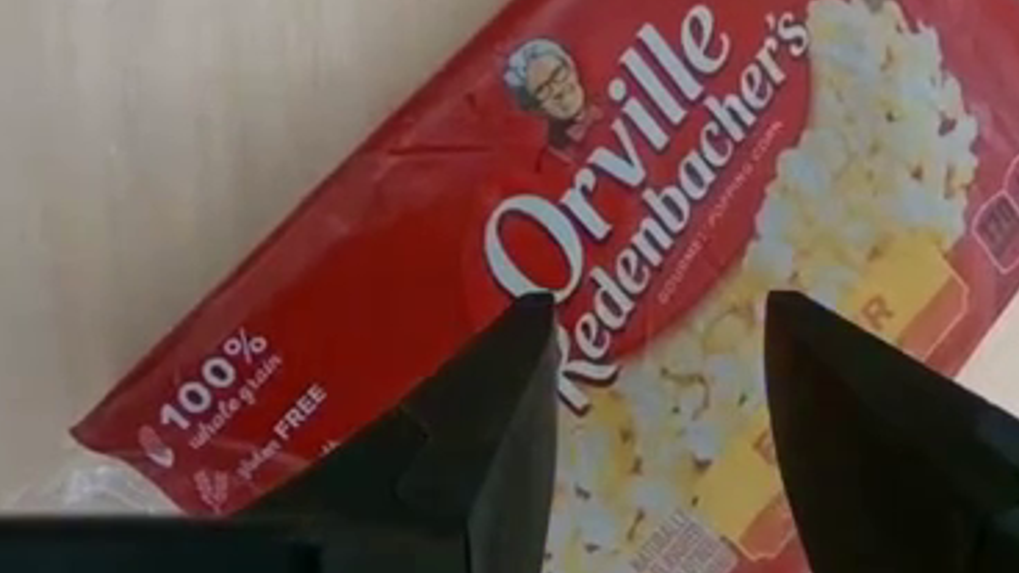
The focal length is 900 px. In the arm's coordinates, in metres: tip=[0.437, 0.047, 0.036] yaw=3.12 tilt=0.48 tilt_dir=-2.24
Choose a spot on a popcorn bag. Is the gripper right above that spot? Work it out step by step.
Popcorn bag: at (768, 106)
Where the gripper would land: (607, 296)
Offset right in the image ~ 0.026 m
Offset up in the image ~ 0.029 m
Image right, in the arm's axes = (cos(yaw), sin(yaw)) = (cos(3.12), sin(3.12)) = (-1.000, 0.022)
Image up, in the arm's axes = (-sin(yaw), cos(yaw)) = (-0.022, -1.000)
Move = offset right * image right + offset up * image up = 0.026 * (-1.000, 0.022) + 0.029 * (-0.022, -1.000) = (-0.027, -0.028) m
New position = tip + move = (0.437, 0.047) + (-0.027, -0.028) = (0.410, 0.019) m
Distance to move = sqrt((-0.027)**2 + (-0.028)**2) = 0.039 m
Lined up (within 0.02 m)? 0.039 >= 0.02, so no
